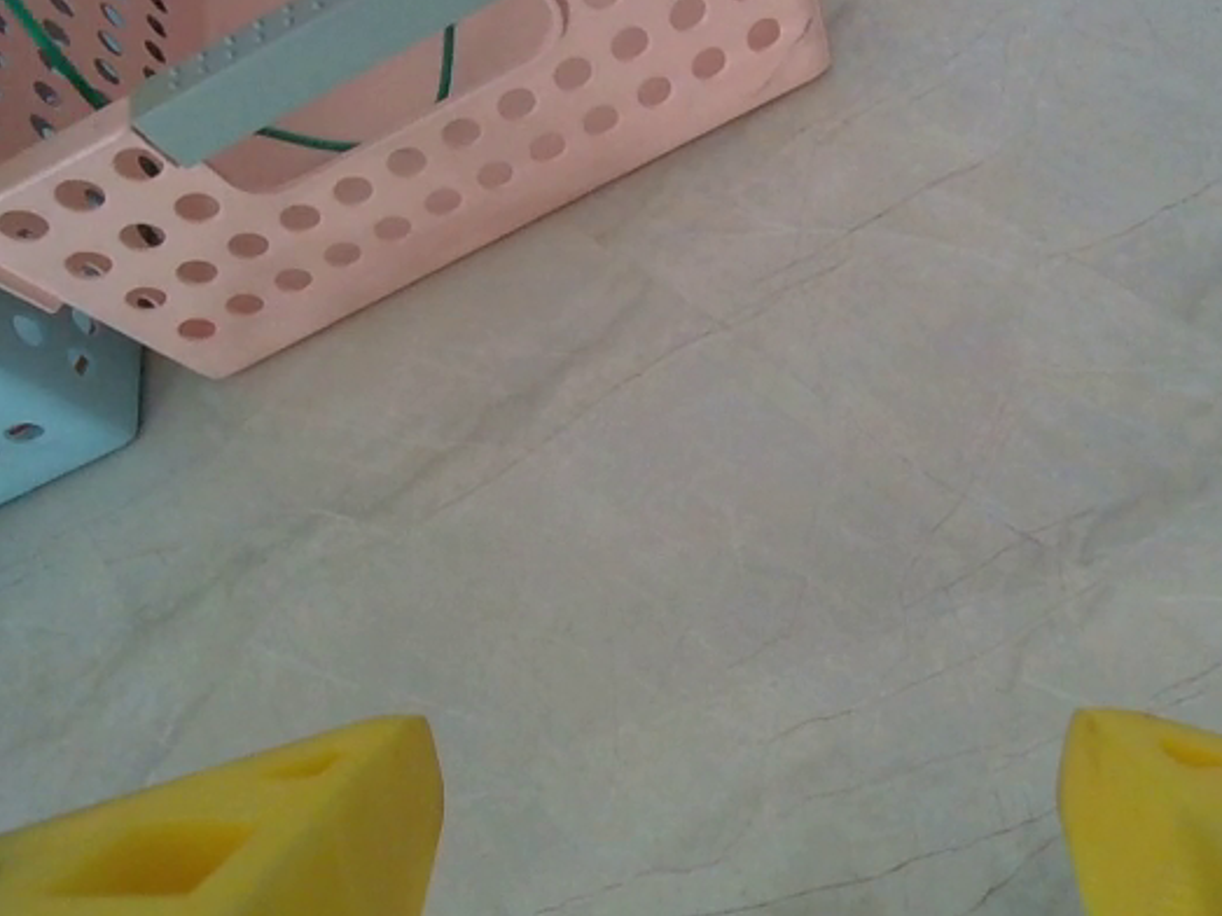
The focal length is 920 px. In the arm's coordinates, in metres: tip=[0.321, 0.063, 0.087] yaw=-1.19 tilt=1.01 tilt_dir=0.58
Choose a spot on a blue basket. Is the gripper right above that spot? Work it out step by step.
Blue basket: at (66, 370)
Where the gripper would land: (878, 830)
Error right in the picture ≈ -0.198 m
Error up in the picture ≈ 0.111 m
Picture right, in the arm's axes = (cos(yaw), sin(yaw)) = (cos(-1.19), sin(-1.19)) = (0.372, -0.928)
Picture up, in the arm's axes = (-sin(yaw), cos(yaw)) = (0.928, 0.372)
Move = error right × picture right + error up × picture up = -0.198 × (0.372, -0.928) + 0.111 × (0.928, 0.372) = (0.029, 0.225) m
Goal = tip + move = (0.321, 0.063) + (0.029, 0.225) = (0.350, 0.288) m
Length of the move = √(0.029² + 0.225²) = 0.227 m
Lined up (within 0.02 m)? 0.227 ≥ 0.02, so no
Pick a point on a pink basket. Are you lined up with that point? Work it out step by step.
Pink basket: at (662, 15)
Where the gripper would land: (878, 830)
Error right in the picture ≈ -0.025 m
Error up in the picture ≈ 0.158 m
Picture right, in the arm's axes = (cos(yaw), sin(yaw)) = (cos(-1.19), sin(-1.19)) = (0.372, -0.928)
Picture up, in the arm's axes = (-sin(yaw), cos(yaw)) = (0.928, 0.372)
Move = error right × picture right + error up × picture up = -0.025 × (0.372, -0.928) + 0.158 × (0.928, 0.372) = (0.137, 0.082) m
Goal = tip + move = (0.321, 0.063) + (0.137, 0.082) = (0.458, 0.145) m
Length of the move = √(0.137² + 0.082²) = 0.160 m
Lined up (within 0.02 m)? 0.160 ≥ 0.02, so no
